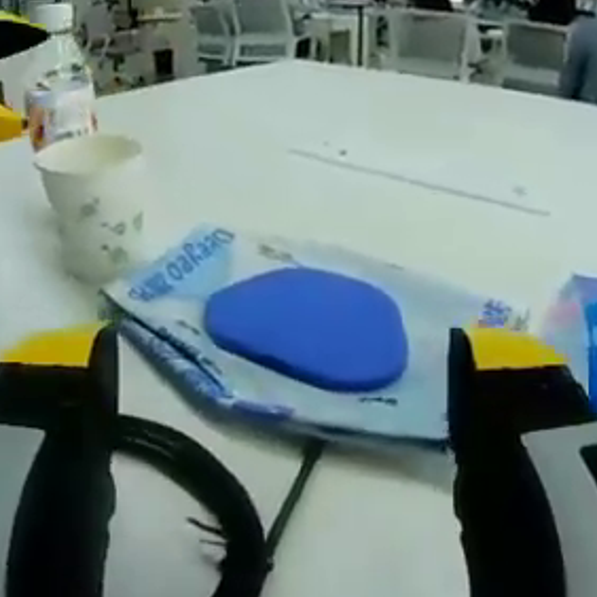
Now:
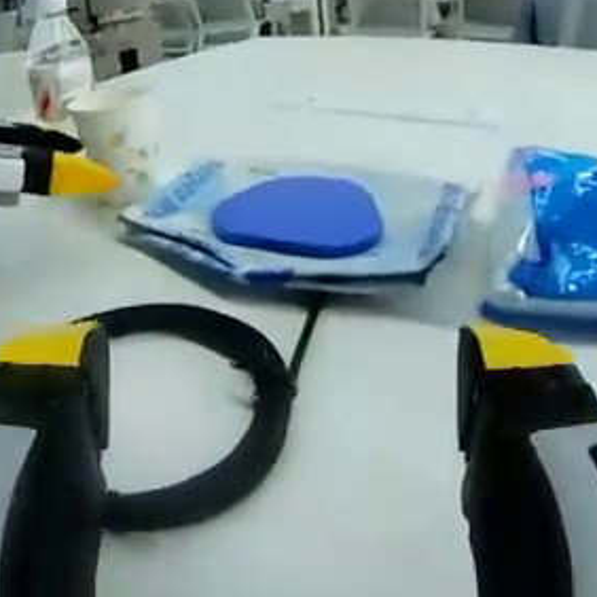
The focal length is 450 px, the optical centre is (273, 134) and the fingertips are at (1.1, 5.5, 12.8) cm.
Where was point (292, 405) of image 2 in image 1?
[265, 582]
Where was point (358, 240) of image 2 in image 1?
[375, 375]
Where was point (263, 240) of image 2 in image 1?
[263, 356]
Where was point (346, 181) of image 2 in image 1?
[370, 285]
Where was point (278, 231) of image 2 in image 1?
[282, 347]
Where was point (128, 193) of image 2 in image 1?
[103, 271]
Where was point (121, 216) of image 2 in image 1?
[102, 291]
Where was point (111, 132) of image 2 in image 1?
[81, 202]
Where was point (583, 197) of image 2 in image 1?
out of view
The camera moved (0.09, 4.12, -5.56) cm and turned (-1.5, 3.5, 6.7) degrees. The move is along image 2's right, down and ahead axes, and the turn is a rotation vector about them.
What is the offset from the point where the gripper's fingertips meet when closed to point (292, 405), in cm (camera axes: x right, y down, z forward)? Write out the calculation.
Same point in image 1: (265, 582)
Lens distortion: too large to triangulate
Depth by eye: about 15.8 cm
Right of the camera: about 0.8 cm
Down from the camera: about 10.9 cm
Offset = (right, down, depth) - fingertips = (0.8, 10.9, 15.8) - (1.1, 5.5, 12.8) = (-0.3, 5.4, 3.0) cm
Between the fingers? no
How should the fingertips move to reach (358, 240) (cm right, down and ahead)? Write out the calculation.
Same point in image 1: (375, 375)
Lens distortion: too large to triangulate
Depth by eye: about 24.0 cm
Right of the camera: about 4.7 cm
Down from the camera: about 5.8 cm
Offset = (right, down, depth) - fingertips = (4.7, 5.8, 24.0) - (1.1, 5.5, 12.8) = (3.6, 0.3, 11.2) cm
Between the fingers? no
